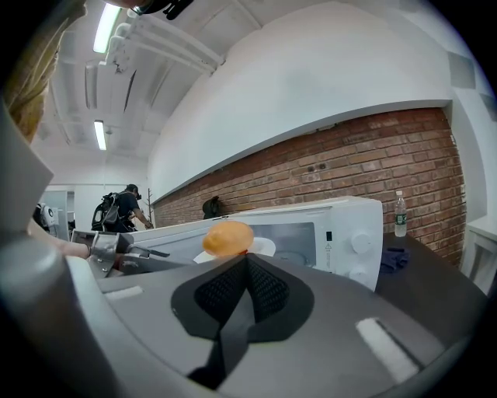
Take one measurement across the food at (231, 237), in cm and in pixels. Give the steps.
Actual span: about 9.1 cm
Edges: (203, 241), (253, 235)
Span in pixels = sqrt((253 - 203)^2 + (241 - 235)^2) = 50 px
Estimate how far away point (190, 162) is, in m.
1.283
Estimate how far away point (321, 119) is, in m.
0.496
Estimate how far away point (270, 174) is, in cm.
83.2
